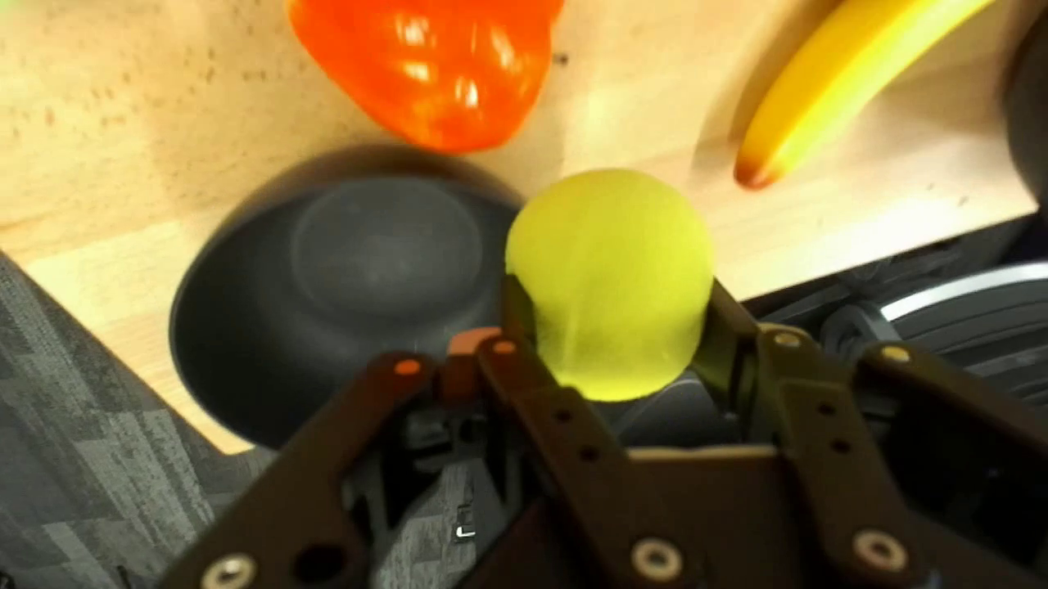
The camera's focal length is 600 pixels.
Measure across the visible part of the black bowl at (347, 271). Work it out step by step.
Physical size ~ 15.5 cm
Opposite edges: (177, 368), (504, 188)
Size in pixels = sqrt((504 - 177)**2 + (368 - 188)**2) = 373 px
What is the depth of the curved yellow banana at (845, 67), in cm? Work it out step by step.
Physical size ~ 3.6 cm
Opposite edges: (814, 32), (871, 98)
Size in pixels = sqrt((871 - 814)**2 + (98 - 32)**2) = 87 px
Depth = focal length * physical size / size in pixels = 600 * 3.6 / 87 = 24.8 cm
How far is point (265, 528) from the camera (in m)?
0.078
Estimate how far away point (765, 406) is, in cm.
10.9
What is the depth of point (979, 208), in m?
0.347
